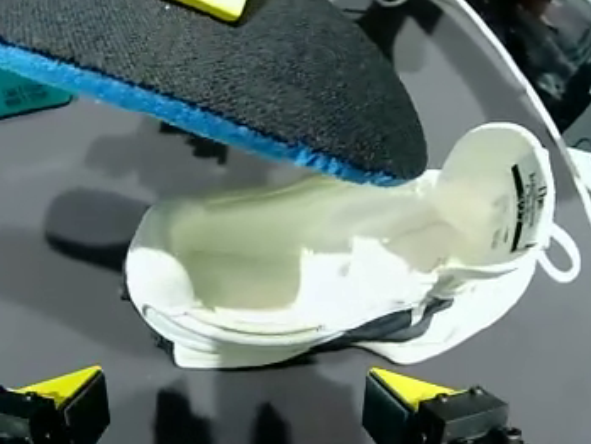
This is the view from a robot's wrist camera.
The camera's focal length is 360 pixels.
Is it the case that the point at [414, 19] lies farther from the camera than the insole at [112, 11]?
Yes
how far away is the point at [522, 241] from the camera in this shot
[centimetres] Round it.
11 cm
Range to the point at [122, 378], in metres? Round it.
0.20 m
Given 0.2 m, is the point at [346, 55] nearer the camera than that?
Yes
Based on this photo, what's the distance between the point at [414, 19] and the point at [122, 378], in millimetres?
583 mm
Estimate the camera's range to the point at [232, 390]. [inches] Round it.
8 in
